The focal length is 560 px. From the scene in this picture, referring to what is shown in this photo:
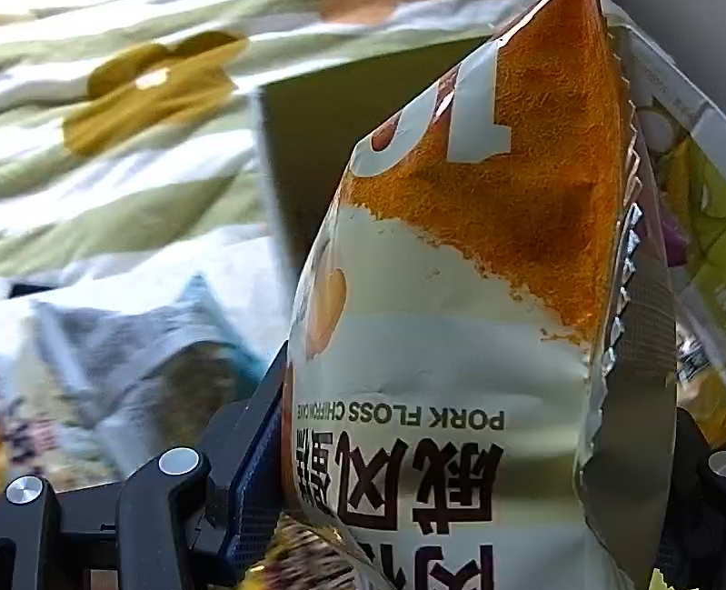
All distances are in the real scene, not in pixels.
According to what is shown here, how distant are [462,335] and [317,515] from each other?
0.130 ft

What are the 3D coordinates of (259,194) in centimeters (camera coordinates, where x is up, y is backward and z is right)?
(11.7, -65.6, -12.5)

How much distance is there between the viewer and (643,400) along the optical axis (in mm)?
69

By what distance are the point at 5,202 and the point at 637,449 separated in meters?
0.82

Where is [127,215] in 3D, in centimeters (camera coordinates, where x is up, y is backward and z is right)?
(8.7, -63.5, -28.8)

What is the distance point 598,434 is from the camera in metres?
0.07

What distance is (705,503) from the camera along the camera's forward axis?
7.2 centimetres

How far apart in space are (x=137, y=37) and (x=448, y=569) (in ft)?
3.06

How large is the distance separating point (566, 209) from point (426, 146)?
0.02 metres

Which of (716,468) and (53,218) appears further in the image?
(53,218)

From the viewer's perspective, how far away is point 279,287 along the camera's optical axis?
388 mm

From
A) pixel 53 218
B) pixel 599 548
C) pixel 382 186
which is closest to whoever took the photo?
pixel 599 548

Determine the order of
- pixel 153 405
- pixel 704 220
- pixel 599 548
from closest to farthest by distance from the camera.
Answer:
pixel 599 548 < pixel 153 405 < pixel 704 220

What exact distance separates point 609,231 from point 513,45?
3.4 cm

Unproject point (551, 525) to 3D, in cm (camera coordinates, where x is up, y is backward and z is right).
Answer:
(-3.1, -6.7, 2.3)

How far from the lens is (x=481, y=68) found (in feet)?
0.26

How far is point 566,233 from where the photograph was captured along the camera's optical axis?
7.2 cm

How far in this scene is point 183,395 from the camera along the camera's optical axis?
0.868 feet

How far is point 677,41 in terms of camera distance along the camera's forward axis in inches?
32.69

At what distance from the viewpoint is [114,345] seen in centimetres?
25.9

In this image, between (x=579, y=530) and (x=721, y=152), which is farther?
(x=721, y=152)

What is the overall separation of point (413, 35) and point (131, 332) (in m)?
0.74
